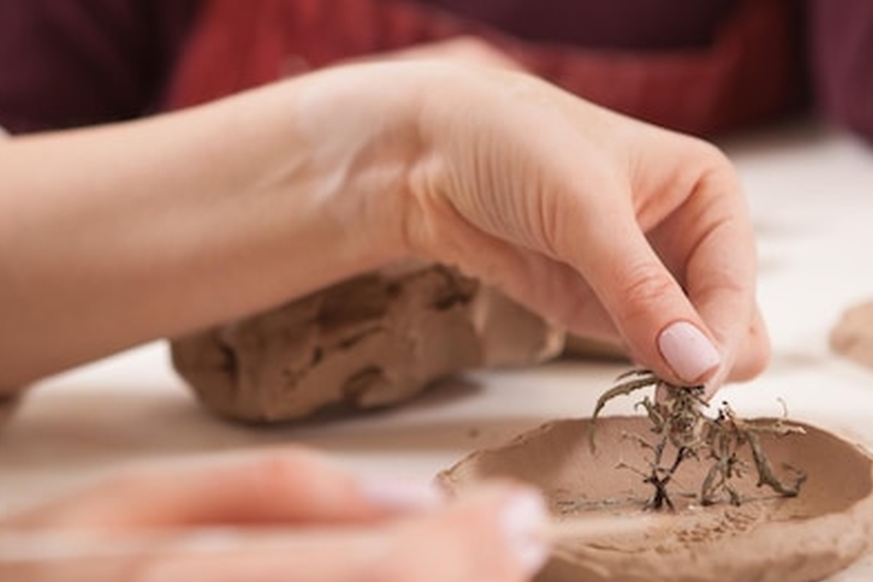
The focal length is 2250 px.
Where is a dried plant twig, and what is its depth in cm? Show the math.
Location: (698, 443)
Endpoints: (603, 394), (798, 492)
Apparent size = √((798 - 603)² + (492 - 394)²) = 218 px
Real size ≈ 5.7 cm
Distance from the camera = focal length × real size / apparent size = 2250 × 5.7 / 218 = 58.8 cm
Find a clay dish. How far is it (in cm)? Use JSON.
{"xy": [694, 532], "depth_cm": 56.1}
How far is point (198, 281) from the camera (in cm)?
64.3
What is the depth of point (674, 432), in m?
0.582
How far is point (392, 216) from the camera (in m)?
0.633
